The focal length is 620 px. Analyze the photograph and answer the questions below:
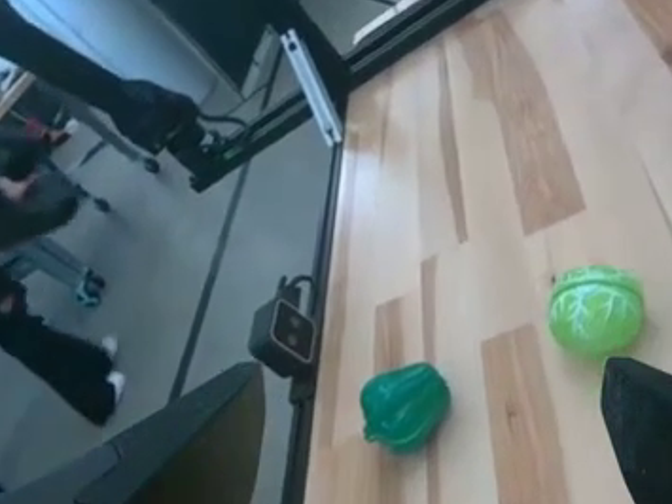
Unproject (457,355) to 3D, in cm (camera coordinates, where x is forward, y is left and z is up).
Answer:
(39.7, -8.0, -6.8)

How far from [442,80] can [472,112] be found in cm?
9.5

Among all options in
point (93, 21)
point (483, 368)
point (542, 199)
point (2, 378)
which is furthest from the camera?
point (93, 21)

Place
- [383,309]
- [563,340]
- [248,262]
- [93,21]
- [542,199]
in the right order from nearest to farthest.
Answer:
1. [563,340]
2. [542,199]
3. [383,309]
4. [248,262]
5. [93,21]

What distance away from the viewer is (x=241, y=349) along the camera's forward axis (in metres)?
2.191

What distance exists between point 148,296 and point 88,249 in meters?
1.370

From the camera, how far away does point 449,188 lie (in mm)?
523

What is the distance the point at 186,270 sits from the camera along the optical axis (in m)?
2.943

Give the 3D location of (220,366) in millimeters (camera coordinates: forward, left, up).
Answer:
(2202, 405, -408)

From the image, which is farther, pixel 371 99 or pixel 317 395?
pixel 371 99

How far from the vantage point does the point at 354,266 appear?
54.3cm

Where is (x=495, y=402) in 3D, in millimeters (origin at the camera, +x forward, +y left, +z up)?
(354, -94, -89)

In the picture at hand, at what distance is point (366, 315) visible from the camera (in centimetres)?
48.7

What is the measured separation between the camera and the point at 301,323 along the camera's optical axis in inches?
19.44

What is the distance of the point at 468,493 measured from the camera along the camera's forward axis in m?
0.327

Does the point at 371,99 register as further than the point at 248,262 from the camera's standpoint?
No

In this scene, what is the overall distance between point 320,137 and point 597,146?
391 millimetres

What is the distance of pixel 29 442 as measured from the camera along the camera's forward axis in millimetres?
2738

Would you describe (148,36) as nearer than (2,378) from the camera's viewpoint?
No

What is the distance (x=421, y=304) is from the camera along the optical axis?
0.454 meters

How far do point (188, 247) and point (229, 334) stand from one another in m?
0.918

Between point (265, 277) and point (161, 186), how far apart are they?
1.886 meters

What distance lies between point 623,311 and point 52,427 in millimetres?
2840
